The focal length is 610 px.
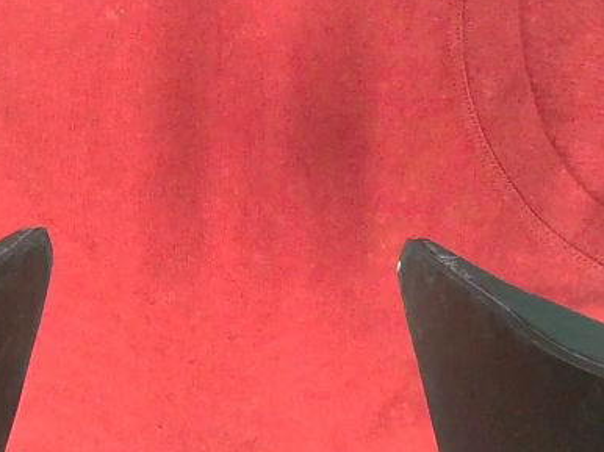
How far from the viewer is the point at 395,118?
0.234 m

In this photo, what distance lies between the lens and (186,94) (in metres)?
0.237

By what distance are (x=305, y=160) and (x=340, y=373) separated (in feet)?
0.285

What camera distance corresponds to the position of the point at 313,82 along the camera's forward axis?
23.3 cm

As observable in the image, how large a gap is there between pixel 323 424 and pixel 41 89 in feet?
0.591

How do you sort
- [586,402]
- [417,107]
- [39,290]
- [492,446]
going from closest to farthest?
[586,402], [492,446], [39,290], [417,107]

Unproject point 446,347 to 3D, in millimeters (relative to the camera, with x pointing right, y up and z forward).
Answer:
(28, -23, 124)

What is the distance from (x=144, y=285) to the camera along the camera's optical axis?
25.3 cm

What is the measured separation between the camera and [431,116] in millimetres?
233

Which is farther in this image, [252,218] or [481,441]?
[252,218]

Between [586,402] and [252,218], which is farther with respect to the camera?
[252,218]

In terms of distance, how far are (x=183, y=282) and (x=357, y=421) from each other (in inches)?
3.54

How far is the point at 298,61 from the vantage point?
0.760ft

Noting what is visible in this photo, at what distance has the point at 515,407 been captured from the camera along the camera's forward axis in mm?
96

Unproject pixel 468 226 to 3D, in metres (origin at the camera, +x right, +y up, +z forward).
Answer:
(0.062, 0.000, 0.239)

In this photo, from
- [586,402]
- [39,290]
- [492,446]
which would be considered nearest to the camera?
[586,402]

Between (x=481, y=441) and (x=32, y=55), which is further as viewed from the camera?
(x=32, y=55)

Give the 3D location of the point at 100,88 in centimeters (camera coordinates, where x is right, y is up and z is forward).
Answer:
(-8.2, 5.6, 23.9)

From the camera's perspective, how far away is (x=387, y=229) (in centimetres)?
24.2

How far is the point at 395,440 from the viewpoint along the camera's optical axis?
258mm

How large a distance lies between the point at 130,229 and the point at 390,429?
133 mm

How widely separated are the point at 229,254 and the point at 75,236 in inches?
2.61

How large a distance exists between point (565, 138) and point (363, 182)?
0.242 feet
